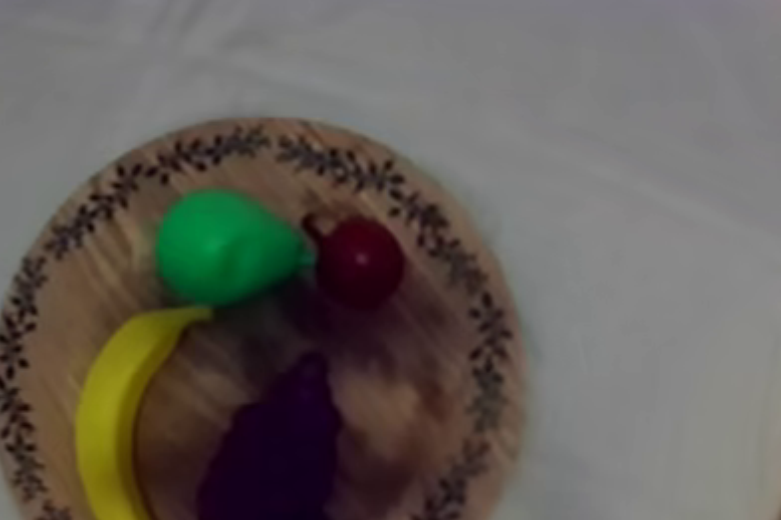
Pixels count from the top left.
If you cut the photo in half but wanted to keep the banana, which half would you throw away, right or left?
right
If I poke the banana on its right side, will it slide toward the centre of the photo?
no
